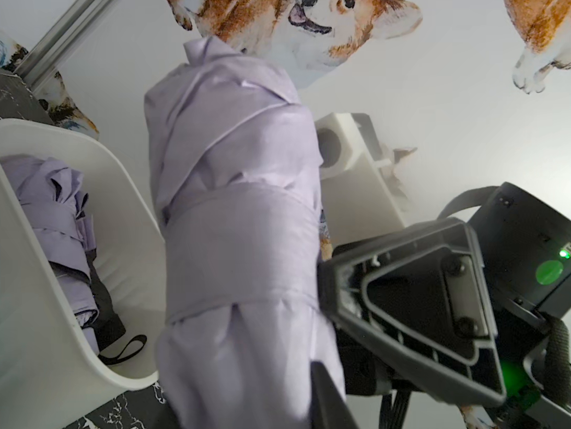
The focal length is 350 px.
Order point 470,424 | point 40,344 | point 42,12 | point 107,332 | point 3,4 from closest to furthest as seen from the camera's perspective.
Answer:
1. point 40,344
2. point 107,332
3. point 3,4
4. point 42,12
5. point 470,424

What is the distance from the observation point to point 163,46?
0.57 meters

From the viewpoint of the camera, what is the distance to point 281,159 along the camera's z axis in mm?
96

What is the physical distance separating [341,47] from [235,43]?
6.88 inches

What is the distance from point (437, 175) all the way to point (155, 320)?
46.7cm

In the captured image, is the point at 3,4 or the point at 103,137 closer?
the point at 3,4

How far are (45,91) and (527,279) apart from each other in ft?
2.44

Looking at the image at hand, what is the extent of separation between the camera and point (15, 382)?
10.13 inches

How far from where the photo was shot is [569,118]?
21.69 inches

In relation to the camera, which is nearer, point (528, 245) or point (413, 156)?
point (528, 245)

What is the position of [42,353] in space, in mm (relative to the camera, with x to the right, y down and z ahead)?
(-175, 93, 246)

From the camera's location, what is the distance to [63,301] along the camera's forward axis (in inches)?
9.29

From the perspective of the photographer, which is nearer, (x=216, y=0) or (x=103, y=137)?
(x=216, y=0)

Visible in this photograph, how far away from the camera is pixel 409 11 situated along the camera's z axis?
536 mm

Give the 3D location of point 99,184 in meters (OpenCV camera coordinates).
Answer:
(-0.219, -0.033, 0.392)

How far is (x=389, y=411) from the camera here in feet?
0.60

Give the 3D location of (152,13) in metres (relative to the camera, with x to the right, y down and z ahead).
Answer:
(-0.230, -0.323, 0.558)

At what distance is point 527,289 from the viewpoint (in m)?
0.21

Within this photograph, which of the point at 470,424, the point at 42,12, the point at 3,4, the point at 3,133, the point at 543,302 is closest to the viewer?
the point at 543,302

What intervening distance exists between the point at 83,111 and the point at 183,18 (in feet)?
0.81

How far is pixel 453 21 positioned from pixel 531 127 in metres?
0.19

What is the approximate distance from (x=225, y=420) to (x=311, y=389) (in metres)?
0.02

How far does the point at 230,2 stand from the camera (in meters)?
0.55
